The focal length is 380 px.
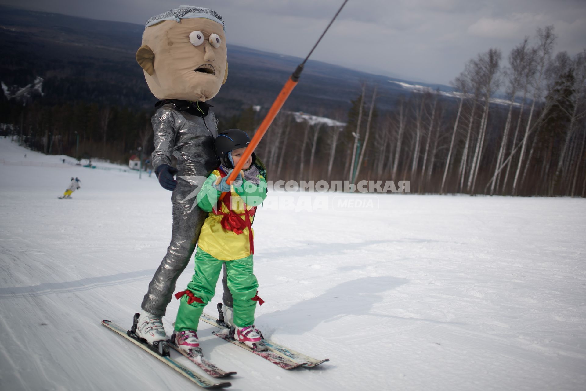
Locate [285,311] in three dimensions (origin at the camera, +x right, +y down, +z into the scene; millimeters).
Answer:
(-69, 1121, 3670)

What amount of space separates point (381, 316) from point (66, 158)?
52.2m

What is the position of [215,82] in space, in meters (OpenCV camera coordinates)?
(-0.61, -0.89, 2.99)

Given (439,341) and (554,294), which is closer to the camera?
(439,341)

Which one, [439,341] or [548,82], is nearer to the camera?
[439,341]

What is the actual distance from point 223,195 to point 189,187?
28cm

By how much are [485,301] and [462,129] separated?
34237mm

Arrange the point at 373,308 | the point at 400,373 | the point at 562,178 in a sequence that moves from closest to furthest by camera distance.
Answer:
1. the point at 400,373
2. the point at 373,308
3. the point at 562,178

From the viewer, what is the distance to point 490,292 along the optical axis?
4.54 m

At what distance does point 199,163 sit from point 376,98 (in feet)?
119

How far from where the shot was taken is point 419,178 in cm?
3080

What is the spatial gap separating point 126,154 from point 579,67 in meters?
56.8

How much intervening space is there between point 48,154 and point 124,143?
1281 cm

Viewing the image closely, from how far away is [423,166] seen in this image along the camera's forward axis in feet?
106

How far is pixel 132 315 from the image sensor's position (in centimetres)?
336

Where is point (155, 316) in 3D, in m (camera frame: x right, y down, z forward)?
(-1.00, 0.88, 2.75)

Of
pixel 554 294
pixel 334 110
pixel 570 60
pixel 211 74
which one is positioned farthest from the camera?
pixel 334 110

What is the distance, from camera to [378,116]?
132ft

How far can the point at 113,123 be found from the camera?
203 feet

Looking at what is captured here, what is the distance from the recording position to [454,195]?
26109 mm

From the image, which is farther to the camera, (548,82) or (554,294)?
(548,82)

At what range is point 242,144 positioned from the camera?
2.70 metres

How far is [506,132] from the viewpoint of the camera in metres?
24.7
